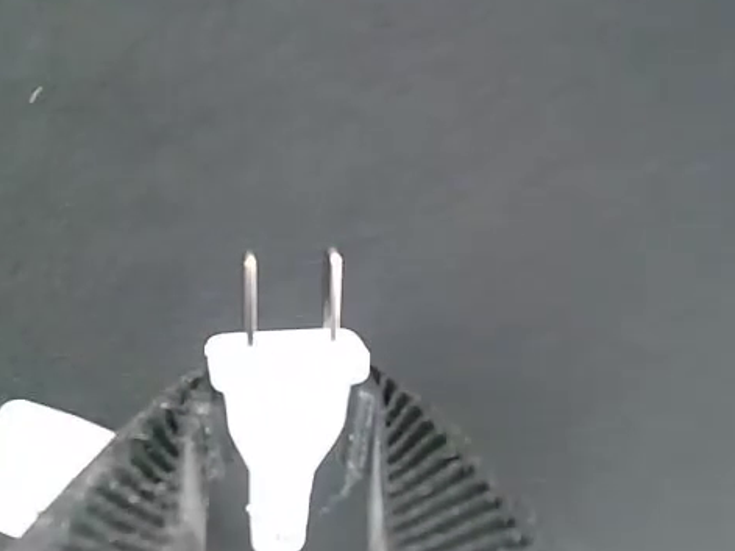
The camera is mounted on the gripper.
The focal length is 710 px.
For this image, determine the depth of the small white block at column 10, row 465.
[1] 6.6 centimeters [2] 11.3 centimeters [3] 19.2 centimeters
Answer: [3] 19.2 centimeters
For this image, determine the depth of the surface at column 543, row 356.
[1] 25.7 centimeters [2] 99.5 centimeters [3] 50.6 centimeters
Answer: [1] 25.7 centimeters
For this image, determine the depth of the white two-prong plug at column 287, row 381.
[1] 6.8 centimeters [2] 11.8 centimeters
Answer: [2] 11.8 centimeters
